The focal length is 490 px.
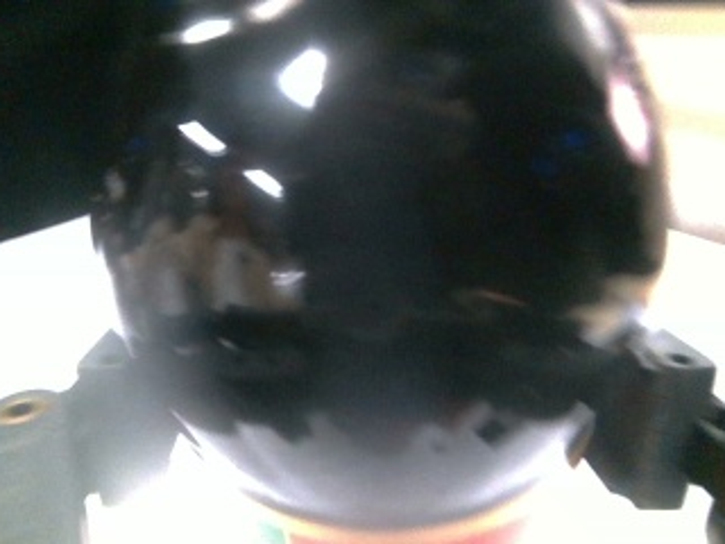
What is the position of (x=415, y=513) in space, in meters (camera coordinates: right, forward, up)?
(0.007, 0.069, -0.034)

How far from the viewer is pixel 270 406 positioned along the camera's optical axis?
0.058 m

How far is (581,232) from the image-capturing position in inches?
2.11

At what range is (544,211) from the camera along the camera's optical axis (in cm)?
5.2

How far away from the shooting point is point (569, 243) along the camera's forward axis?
0.175 feet

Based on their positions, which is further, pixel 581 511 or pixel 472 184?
pixel 581 511

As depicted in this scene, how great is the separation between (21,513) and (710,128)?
56.58 inches

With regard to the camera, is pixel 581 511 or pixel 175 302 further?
pixel 581 511

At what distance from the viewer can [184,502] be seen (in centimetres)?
19.0

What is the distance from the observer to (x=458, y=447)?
0.062m

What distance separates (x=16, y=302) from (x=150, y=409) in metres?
0.317

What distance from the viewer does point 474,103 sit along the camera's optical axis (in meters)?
0.048

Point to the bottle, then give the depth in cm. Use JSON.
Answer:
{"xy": [377, 227], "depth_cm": 4.9}

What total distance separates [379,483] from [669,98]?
56.08 inches

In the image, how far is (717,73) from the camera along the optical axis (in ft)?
3.699

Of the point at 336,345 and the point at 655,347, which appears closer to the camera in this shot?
the point at 336,345

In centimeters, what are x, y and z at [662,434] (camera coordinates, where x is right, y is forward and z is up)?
(4.2, 7.2, -2.3)

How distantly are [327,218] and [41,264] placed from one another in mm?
391
